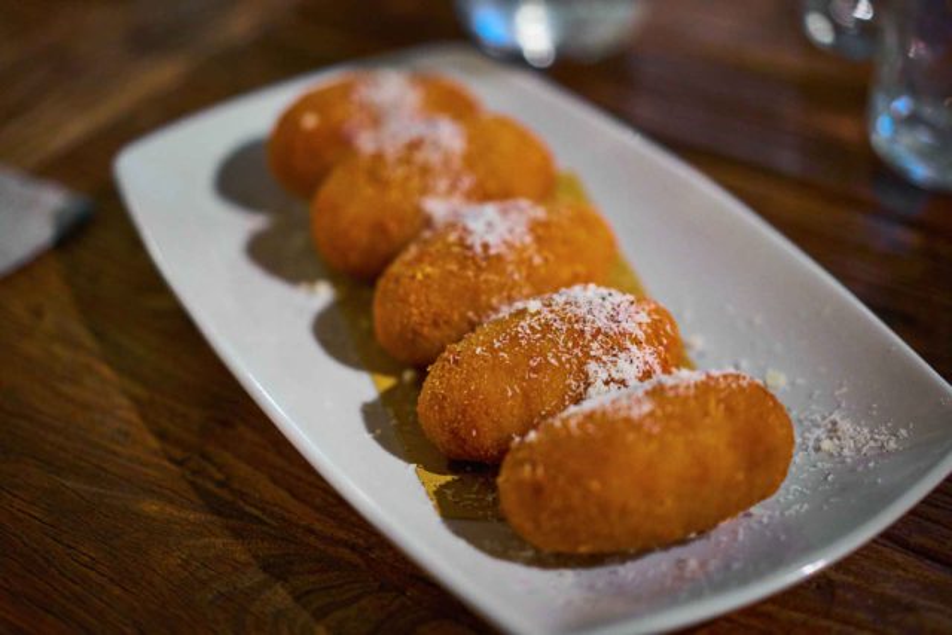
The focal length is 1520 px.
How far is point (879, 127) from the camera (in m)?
0.516
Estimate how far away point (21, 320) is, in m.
0.473
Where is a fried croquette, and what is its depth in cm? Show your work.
Position in the image: (647, 466)
Edges: (502, 507), (790, 424)
Apparent size = sqrt((790 - 502)**2 + (507 - 424)**2) = 300 px
True size ~ 7.0 cm
Depth = focal length * true size / apparent size = 1520 * 7.0 / 300 = 35.5 cm
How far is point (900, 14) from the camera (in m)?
0.483
